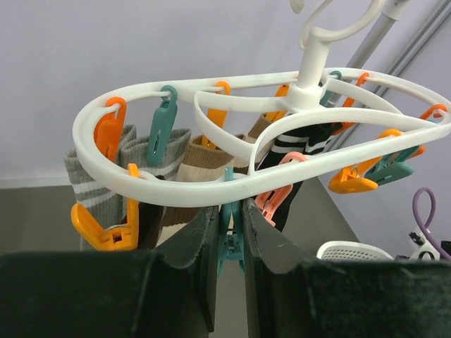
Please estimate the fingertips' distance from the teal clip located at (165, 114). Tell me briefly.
0.102 m from the fingertips.
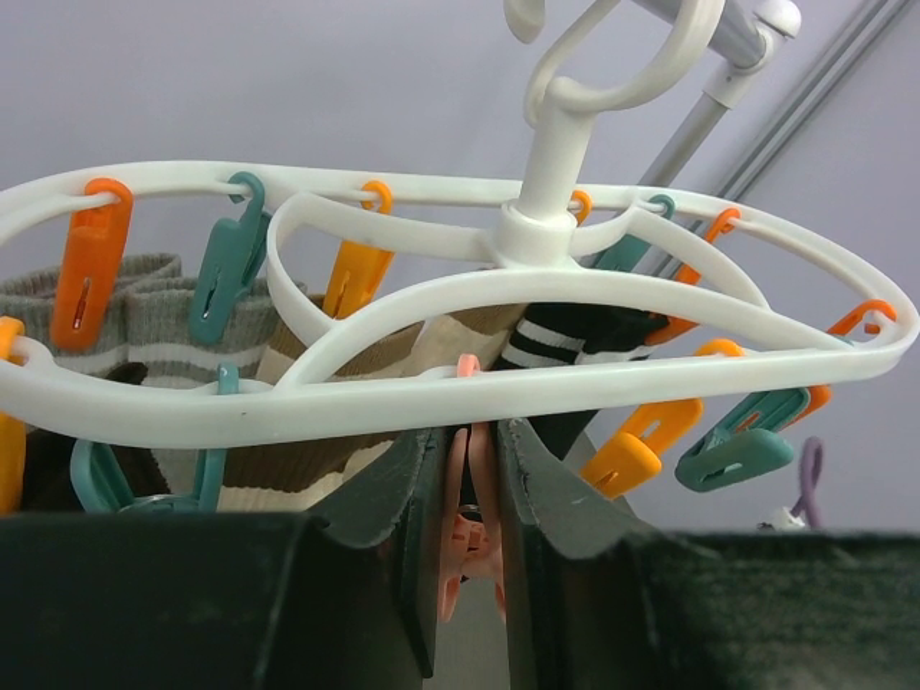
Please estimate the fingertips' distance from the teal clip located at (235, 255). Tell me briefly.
0.087 m from the fingertips.
